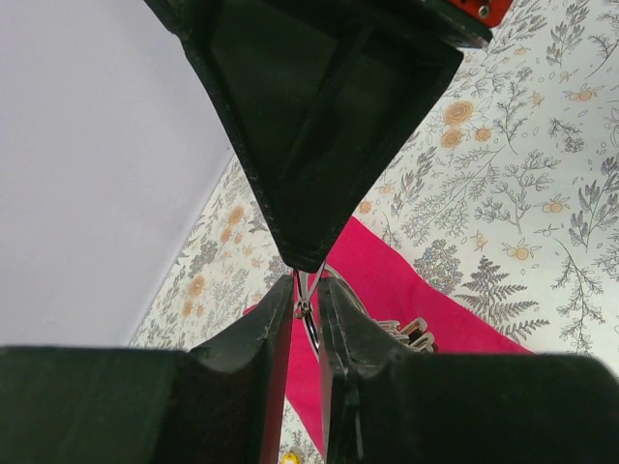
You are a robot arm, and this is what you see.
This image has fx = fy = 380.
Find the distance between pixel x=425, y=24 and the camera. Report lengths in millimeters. 84
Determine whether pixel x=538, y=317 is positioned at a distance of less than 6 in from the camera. no
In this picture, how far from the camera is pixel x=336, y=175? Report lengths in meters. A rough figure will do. 0.11
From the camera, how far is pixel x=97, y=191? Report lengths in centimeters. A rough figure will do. 66
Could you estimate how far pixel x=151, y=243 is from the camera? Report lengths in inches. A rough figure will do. 29
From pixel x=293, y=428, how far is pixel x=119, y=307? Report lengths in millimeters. 465
